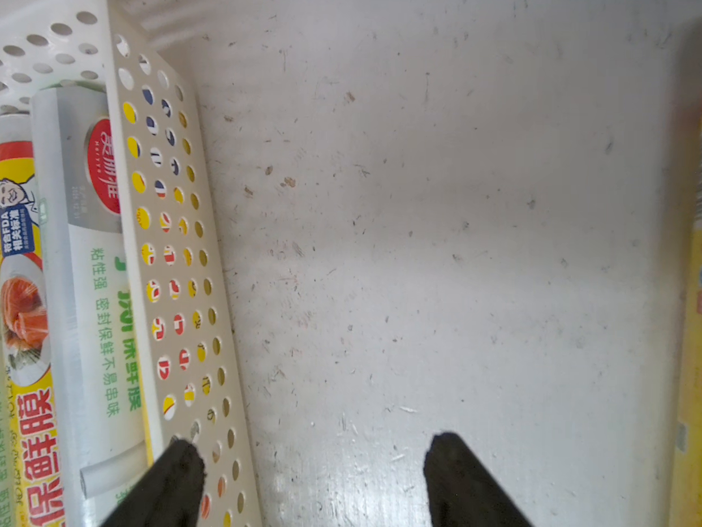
Depth-wise, along the approach, the shallow white plastic basket at 55,37 lies in front of the fingers by 137 mm.
The sideways correction needed to align the end effector with the shallow white plastic basket at 55,37 is 119 mm left.
Judging by the wrist camera, the tool tip reaches alignment with the shallow white plastic basket at 55,37 by moving up.
